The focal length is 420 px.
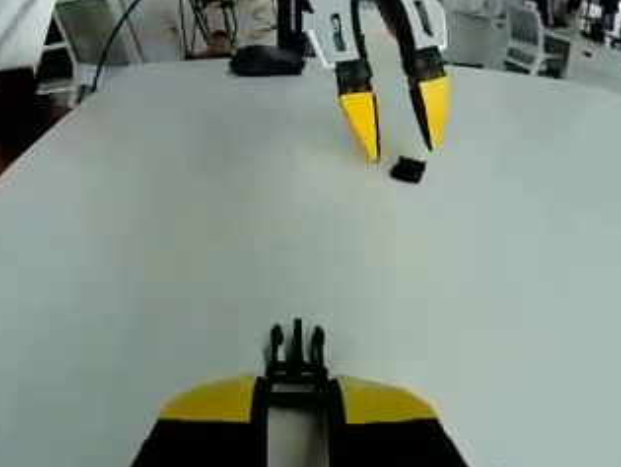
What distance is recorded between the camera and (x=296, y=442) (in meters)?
0.119

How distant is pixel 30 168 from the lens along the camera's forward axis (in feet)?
0.895

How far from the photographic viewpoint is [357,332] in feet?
0.527

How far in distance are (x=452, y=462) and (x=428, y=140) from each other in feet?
0.810

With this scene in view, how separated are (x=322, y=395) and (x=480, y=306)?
0.283ft

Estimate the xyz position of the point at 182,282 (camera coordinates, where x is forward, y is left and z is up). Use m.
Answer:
(0.179, 0.057, -0.023)

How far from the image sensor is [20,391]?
119 millimetres

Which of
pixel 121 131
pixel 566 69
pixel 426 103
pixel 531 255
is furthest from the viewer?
pixel 566 69

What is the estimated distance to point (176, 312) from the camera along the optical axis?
163 mm

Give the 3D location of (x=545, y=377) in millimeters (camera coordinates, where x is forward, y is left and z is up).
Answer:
(138, -91, -58)

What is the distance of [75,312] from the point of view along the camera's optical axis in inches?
6.17

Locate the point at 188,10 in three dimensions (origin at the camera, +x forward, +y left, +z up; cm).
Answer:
(129.7, 43.8, 79.6)

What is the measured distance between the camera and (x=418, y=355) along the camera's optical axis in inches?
5.91

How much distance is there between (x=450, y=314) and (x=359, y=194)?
109mm

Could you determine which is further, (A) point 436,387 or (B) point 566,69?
(B) point 566,69

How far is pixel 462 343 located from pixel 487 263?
2.41 inches

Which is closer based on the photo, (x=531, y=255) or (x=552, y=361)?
(x=552, y=361)

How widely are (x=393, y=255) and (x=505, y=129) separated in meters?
0.271

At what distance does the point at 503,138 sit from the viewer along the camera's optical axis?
0.359 metres

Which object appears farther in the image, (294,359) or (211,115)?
(211,115)

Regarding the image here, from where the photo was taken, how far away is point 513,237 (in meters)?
0.220

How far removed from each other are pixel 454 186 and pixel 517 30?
366.3 centimetres

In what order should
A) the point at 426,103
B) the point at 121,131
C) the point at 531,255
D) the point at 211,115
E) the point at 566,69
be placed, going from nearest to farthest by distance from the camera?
the point at 531,255, the point at 426,103, the point at 121,131, the point at 211,115, the point at 566,69
